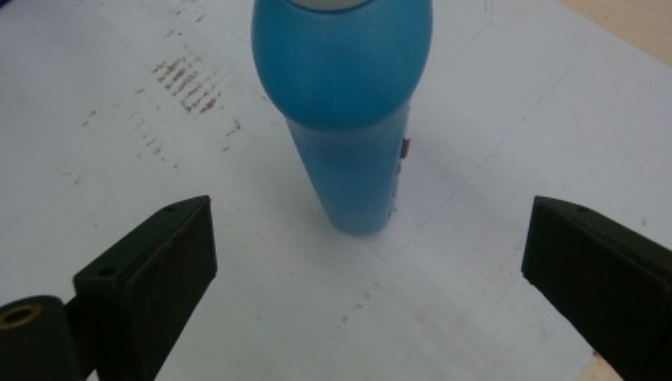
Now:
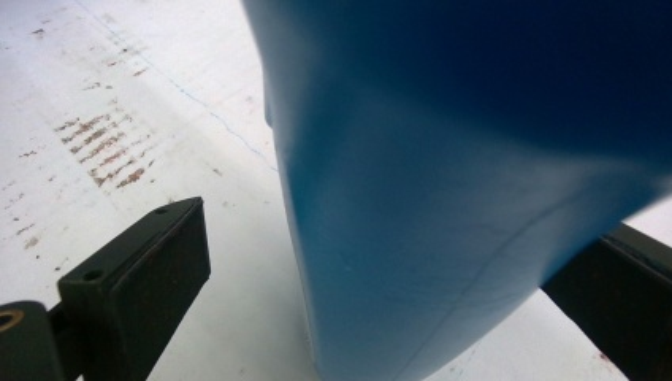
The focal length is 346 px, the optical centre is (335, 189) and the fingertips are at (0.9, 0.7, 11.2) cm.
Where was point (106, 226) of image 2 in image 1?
[198, 139]
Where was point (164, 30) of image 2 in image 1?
out of view
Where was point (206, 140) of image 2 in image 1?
[254, 74]
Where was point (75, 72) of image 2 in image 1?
[154, 22]
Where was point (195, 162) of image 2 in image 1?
[249, 92]
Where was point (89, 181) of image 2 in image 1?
[182, 109]
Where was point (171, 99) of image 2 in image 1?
[226, 41]
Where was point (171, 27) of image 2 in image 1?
out of view
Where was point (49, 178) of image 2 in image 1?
[157, 108]
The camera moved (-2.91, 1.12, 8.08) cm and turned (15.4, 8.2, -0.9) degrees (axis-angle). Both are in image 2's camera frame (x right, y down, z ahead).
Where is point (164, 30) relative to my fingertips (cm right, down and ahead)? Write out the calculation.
Same point in image 1: out of view, so can't triangulate
Depth by eye ≈ 27.4 cm
Right of the camera ≈ -13.7 cm
Down from the camera ≈ -12.7 cm
Offset = (right, down, depth) - fingertips = (-13.7, -12.7, 27.4) - (0.9, 0.7, 11.2) = (-14.6, -13.4, 16.2) cm
Between the fingers? no
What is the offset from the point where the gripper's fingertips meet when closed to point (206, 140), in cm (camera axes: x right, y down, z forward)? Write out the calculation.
Same point in image 1: (254, 74)
Lens distortion: small
Without the rotation = (254, 74) rotated by (-15.4, -8.2, 0.9) degrees = (206, 167)
Disparity in y = 167 - 140 = 27 px
Pixels from centre = 167 - 189 = -22 px
Depth = (focal length · move down - pixels from centre · move ahead) / disparity = (346 · 1.12 - (-22) · 8.08) / 27 = (387.52 - (-177.76)) / 27 = 565.28 / 27 = 20.9 cm
Right of the camera = (x - centre x) · depth / focal length = (206 - 335) · 20.9 / 346 = -7.8 cm
Down from the camera = (y - centre y) · depth / focal length = (140 - 189) · 20.9 / 346 = -3.0 cm
Offset = (right, down, depth) - fingertips = (-7.8, -3.0, 20.9) - (0.9, 0.7, 11.2) = (-8.7, -3.7, 9.7) cm
Between the fingers? no
